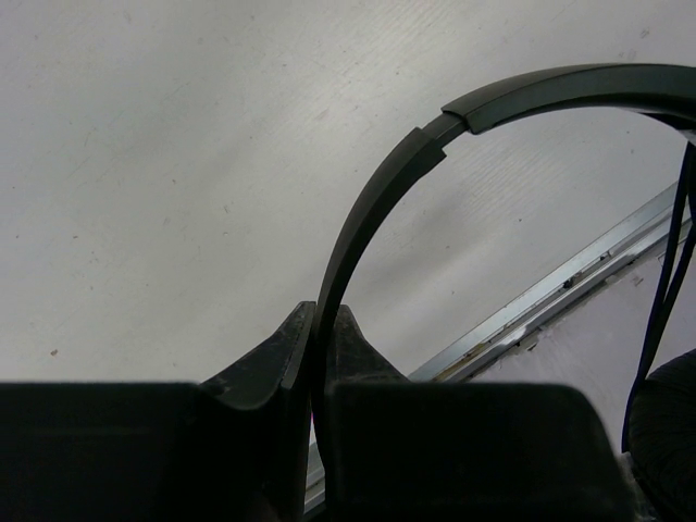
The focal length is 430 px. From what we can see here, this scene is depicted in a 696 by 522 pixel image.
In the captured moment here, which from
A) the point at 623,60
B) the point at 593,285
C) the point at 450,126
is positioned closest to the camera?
the point at 450,126

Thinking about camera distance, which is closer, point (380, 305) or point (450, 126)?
point (450, 126)

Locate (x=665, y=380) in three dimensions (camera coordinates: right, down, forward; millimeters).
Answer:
(124, 44, 161)

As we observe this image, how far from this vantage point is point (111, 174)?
1.079 ft

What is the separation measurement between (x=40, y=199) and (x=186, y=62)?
0.159 m

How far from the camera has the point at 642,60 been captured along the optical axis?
1.004ft

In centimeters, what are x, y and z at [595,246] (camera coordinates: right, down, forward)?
(20.5, -1.5, 33.9)

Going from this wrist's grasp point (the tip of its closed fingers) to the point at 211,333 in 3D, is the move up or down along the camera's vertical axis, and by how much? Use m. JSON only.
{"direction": "down", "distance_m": 0.041}

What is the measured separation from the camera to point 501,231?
33.6cm

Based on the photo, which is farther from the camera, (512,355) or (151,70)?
(512,355)

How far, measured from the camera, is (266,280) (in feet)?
1.141

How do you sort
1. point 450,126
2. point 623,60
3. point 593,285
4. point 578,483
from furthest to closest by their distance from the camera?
point 593,285 > point 623,60 > point 450,126 > point 578,483

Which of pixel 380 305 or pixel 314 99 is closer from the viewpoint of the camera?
pixel 314 99

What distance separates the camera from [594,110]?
314mm

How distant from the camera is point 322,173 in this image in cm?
32.7

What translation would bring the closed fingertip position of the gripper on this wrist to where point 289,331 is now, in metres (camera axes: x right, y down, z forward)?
(-0.008, 0.001, -0.036)

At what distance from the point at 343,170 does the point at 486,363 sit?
202 millimetres

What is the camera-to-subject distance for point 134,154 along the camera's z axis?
32.5 cm

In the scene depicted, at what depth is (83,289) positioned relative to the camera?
35.1cm

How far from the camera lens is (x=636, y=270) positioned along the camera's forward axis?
0.340 meters

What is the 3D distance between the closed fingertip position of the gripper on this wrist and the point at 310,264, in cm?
19.6

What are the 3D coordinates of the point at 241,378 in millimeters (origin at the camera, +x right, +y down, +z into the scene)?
(-19, 22, 82)

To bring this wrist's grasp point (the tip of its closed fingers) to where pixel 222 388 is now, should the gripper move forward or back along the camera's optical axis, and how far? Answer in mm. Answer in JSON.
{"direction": "back", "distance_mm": 75}

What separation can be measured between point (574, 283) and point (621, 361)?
82 millimetres

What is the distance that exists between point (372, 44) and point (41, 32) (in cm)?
23.9

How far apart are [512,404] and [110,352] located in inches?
15.66

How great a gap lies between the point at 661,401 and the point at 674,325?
25.1 centimetres
